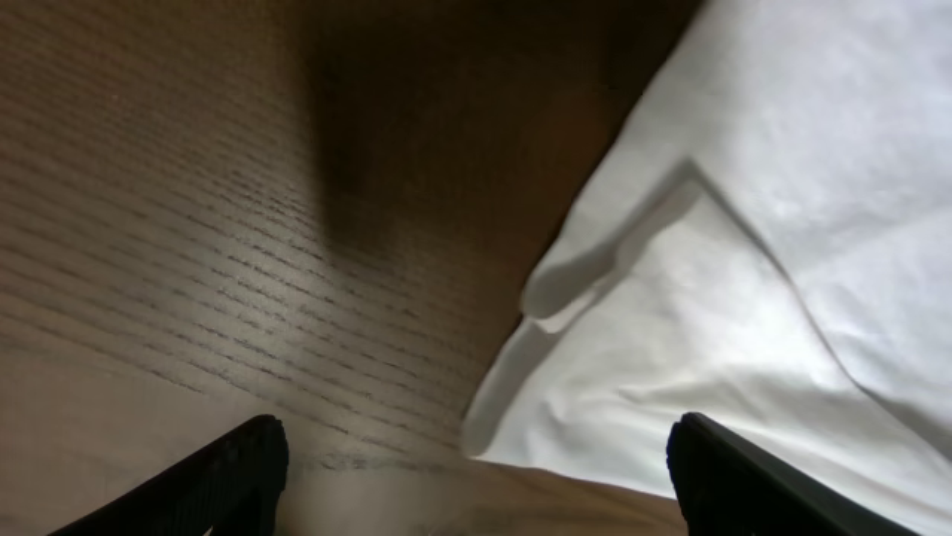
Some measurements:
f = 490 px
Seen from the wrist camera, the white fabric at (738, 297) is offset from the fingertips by 4 inches to the right.
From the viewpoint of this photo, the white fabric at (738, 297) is 7 inches away.
